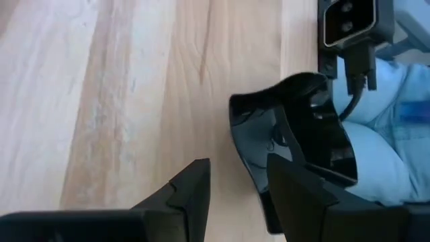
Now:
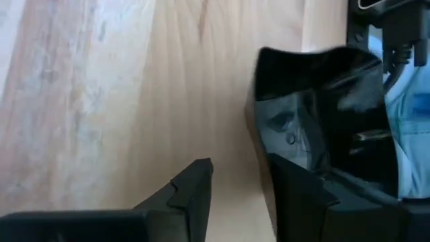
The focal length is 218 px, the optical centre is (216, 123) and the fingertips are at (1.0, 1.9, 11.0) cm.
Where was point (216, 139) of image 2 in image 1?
[216, 153]
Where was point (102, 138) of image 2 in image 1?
[136, 158]
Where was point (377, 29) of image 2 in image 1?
[342, 59]
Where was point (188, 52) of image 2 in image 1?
[192, 92]
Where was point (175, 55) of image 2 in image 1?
[183, 96]
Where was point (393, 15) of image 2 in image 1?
[350, 51]
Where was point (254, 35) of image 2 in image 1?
[242, 73]
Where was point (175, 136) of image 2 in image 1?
[186, 153]
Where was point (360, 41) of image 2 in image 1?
[330, 70]
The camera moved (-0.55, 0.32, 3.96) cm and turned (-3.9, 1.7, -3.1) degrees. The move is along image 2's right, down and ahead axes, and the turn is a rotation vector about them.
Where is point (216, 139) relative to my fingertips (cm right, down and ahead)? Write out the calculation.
Match in image 1: (216, 153)
Lens distortion: small
With the camera's turn undone = (216, 153) rotated by (3.9, -1.7, 3.1) degrees = (208, 138)
Disparity in x = 208 - 216 = -8 px, too small to triangulate
Depth by eye ~ 11.3 cm
Right of the camera = (x - centre x) * depth / focal length = (216 - 216) * 11.3 / 218 = 0.0 cm
Down from the camera = (y - centre y) * depth / focal length = (139 - 123) * 11.3 / 218 = 0.8 cm
Offset = (right, down, depth) - fingertips = (0.0, 0.8, 11.3) - (1.0, 1.9, 11.0) = (-1.0, -1.1, 0.3) cm
Would closing now pinch that exact spot? maybe
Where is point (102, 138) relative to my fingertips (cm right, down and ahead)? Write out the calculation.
Match in image 1: (136, 158)
Lens distortion: small
With the camera's turn undone = (136, 158) rotated by (3.9, -1.7, 3.1) degrees = (128, 139)
Disparity in x = 128 - 102 = 26 px
Pixels from centre = 128 - 216 = -88 px
Depth = (focal length * move right - pixels from centre * move ahead) / disparity = (218 * (-0.55) - (-88) * 3.96) / 26 = (-119.9 - (-348.48)) / 26 = 228.58 / 26 = 8.8 cm
Right of the camera = (x - centre x) * depth / focal length = (102 - 216) * 8.8 / 218 = -4.6 cm
Down from the camera = (y - centre y) * depth / focal length = (138 - 123) * 8.8 / 218 = 0.6 cm
Offset = (right, down, depth) - fingertips = (-4.6, 0.6, 8.8) - (1.0, 1.9, 11.0) = (-5.6, -1.3, -2.2) cm
Would closing now pinch that exact spot? no
